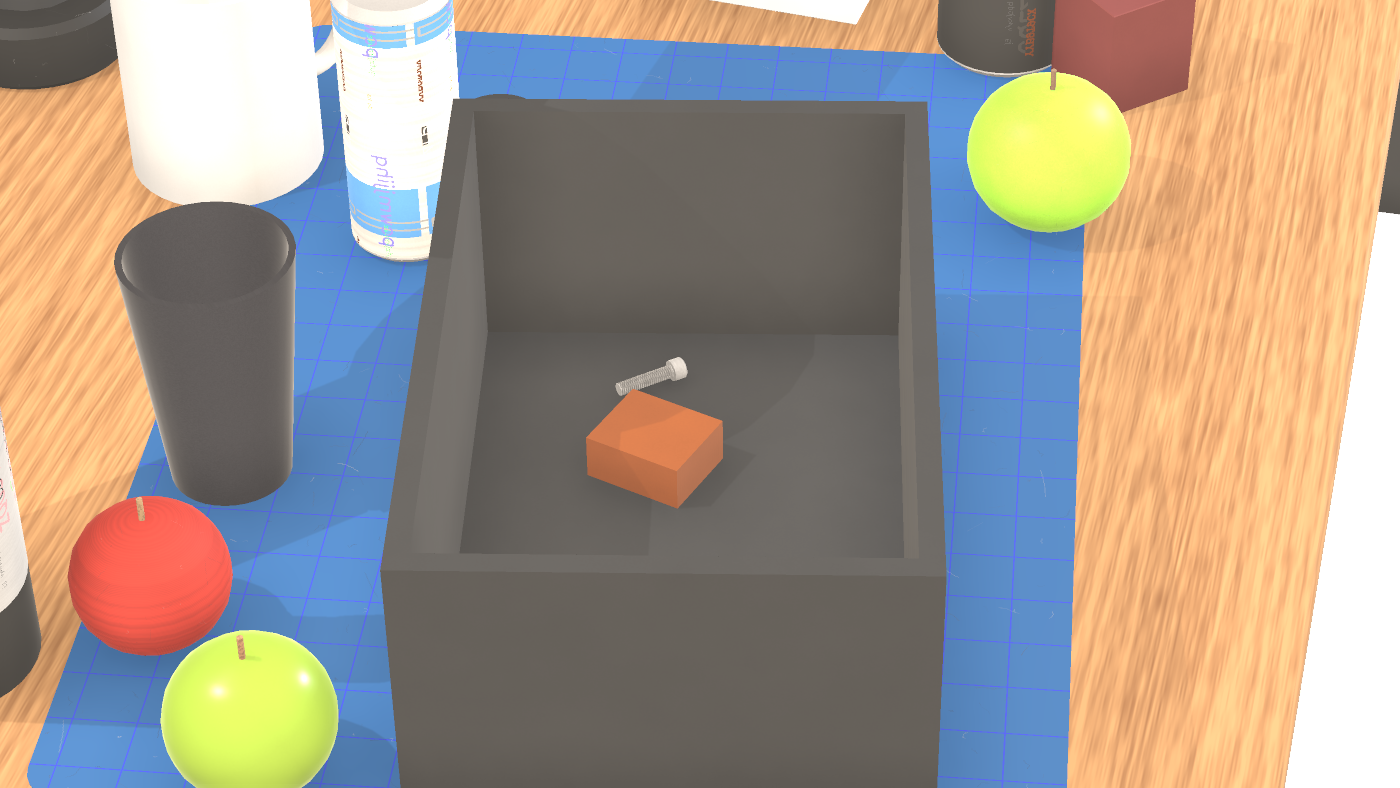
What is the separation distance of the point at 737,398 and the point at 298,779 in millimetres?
298

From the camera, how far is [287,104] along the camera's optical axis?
1568mm

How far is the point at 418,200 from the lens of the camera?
1.52m

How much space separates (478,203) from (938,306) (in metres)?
0.21

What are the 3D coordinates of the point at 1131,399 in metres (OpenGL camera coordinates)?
(0.186, -0.002, -1.466)

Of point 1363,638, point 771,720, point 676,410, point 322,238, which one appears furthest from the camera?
point 1363,638

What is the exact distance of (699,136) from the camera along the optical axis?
1.44 metres

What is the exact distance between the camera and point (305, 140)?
1590 mm

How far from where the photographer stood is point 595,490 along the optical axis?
1.42 meters

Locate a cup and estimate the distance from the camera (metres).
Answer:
(216, 347), 1.355 metres

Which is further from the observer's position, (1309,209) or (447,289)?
(1309,209)

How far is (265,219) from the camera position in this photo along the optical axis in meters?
1.39

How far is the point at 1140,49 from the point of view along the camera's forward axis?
1620 millimetres

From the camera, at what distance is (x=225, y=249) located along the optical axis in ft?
4.61

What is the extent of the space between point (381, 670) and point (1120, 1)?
514 millimetres

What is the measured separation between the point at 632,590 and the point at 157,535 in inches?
8.50

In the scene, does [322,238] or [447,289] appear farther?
[322,238]

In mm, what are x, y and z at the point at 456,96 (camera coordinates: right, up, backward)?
(-108, 132, -1514)

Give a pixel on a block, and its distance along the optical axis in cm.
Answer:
[654, 448], 140.8 cm
